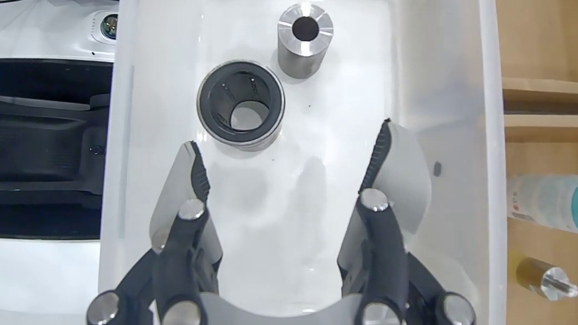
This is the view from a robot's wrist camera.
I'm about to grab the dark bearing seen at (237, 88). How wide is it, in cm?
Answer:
5.1 centimeters
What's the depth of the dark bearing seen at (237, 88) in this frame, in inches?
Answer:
6.9 inches
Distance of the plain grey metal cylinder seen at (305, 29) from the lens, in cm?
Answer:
17.9 centimeters
